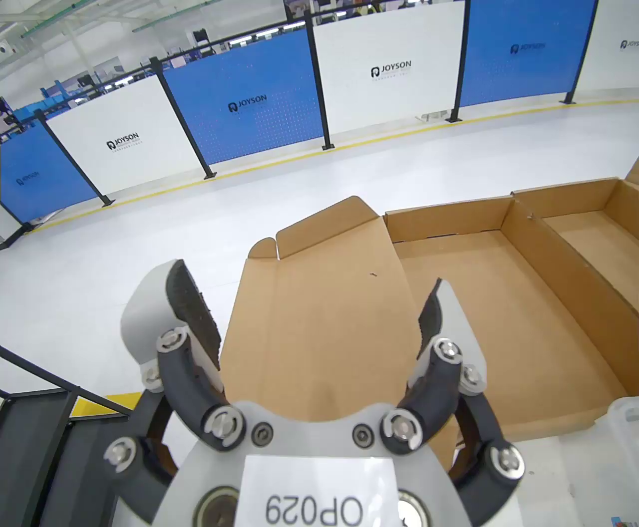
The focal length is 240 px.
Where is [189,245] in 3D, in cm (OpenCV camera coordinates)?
(-94.6, -18.6, 186.7)

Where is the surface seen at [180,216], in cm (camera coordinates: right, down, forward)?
(-121.7, -49.1, 222.5)

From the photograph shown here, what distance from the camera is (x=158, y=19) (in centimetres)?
286.1

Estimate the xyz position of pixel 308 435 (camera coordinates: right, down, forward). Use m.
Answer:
(0.000, 0.043, 0.060)

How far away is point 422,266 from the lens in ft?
1.279

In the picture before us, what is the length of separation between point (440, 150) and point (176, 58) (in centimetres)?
267.2

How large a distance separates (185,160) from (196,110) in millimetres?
608

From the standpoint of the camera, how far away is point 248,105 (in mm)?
2377

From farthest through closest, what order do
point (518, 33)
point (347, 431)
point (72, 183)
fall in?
point (72, 183) → point (518, 33) → point (347, 431)

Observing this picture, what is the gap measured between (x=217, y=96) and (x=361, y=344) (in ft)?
9.535

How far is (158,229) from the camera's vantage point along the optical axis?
2.148 meters

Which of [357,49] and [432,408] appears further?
[357,49]

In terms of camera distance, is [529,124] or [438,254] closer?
[438,254]

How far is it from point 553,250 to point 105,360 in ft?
5.899

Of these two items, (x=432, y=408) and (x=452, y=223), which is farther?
(x=452, y=223)

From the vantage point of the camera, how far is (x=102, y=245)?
7.055 ft

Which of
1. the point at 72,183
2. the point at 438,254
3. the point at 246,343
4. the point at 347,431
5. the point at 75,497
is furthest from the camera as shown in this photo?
the point at 72,183

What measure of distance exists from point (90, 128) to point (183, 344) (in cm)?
360.0

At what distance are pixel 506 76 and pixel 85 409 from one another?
4139 mm

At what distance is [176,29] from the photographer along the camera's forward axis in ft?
9.667

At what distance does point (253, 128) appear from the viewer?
8.357ft

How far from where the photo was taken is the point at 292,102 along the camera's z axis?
236.5cm

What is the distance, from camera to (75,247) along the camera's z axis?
7.320 feet
